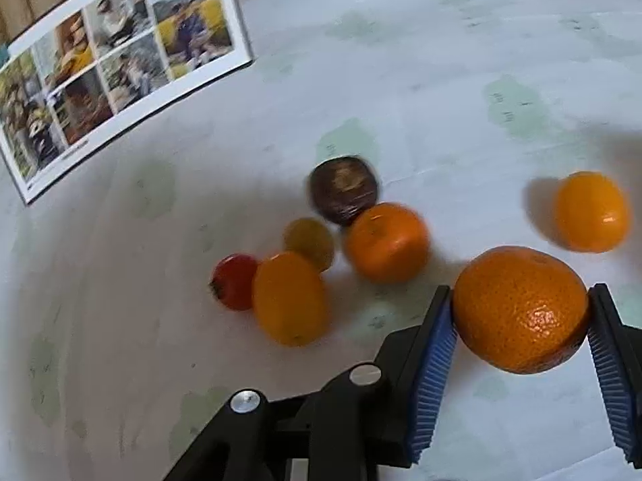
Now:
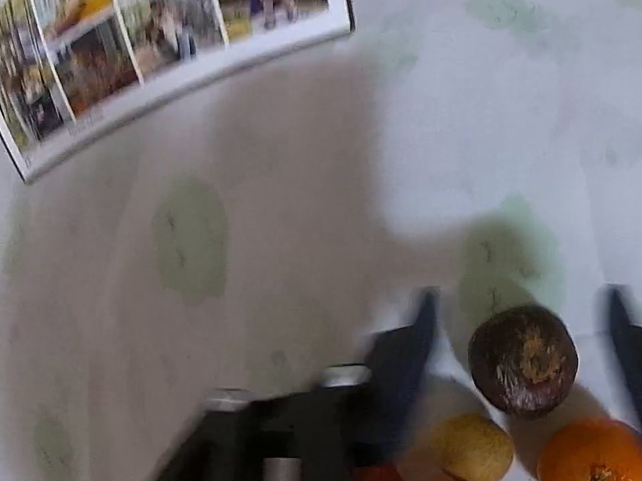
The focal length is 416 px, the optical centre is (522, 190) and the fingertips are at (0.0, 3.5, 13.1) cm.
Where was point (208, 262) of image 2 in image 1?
[164, 196]
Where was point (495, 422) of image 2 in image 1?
[329, 230]
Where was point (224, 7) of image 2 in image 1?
[168, 56]
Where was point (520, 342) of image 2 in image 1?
[334, 171]
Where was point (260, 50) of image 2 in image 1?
[193, 83]
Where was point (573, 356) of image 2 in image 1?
[372, 177]
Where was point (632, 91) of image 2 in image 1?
[439, 51]
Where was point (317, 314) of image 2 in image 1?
[229, 200]
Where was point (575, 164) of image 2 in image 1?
[393, 94]
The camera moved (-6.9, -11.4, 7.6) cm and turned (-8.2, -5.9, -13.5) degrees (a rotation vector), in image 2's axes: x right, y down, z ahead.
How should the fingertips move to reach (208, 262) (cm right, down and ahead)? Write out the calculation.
In image 1: (164, 196)
Lens distortion: too large to triangulate
Depth by eye ≈ 14.7 cm
Right of the camera ≈ -14.3 cm
Down from the camera ≈ 3.3 cm
Offset = (right, down, depth) - fingertips = (-14.3, 3.3, 14.7) - (0.0, 3.5, 13.1) = (-14.3, -0.2, 1.6) cm
Would closing now pinch that exact spot? no
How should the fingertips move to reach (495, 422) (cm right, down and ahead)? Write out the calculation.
In image 1: (329, 230)
Lens distortion: too large to triangulate
Depth by eye ≈ 13.8 cm
Right of the camera ≈ -1.0 cm
Down from the camera ≈ 8.6 cm
Offset = (right, down, depth) - fingertips = (-1.0, 8.6, 13.8) - (0.0, 3.5, 13.1) = (-1.0, 5.1, 0.7) cm
Would closing now pinch that exact spot? no
